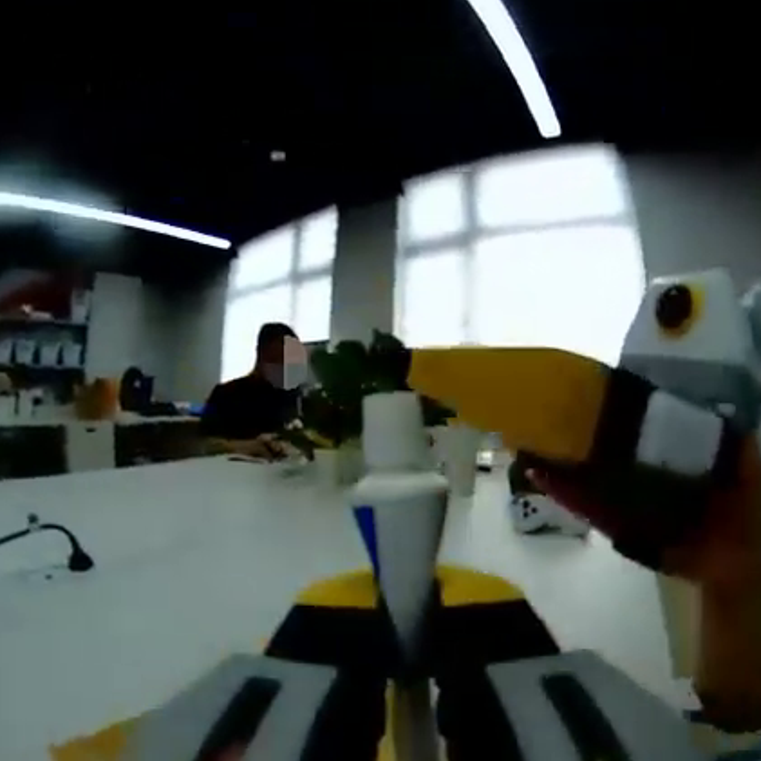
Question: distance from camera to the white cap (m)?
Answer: 0.088

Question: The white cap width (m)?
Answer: 0.015

